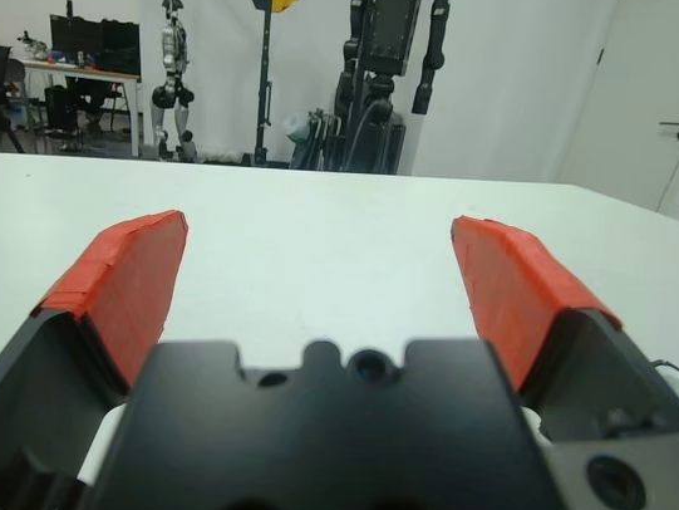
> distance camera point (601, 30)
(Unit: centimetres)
It's 267.8 cm away.
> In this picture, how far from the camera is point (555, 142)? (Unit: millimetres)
Maybe 2962 mm.
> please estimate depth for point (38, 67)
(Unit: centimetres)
Looks like 272.3 cm.
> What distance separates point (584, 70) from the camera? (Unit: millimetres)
2770 mm, roughly.
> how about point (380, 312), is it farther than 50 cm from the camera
nope
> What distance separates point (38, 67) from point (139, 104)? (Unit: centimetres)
It's about 73.7 cm.
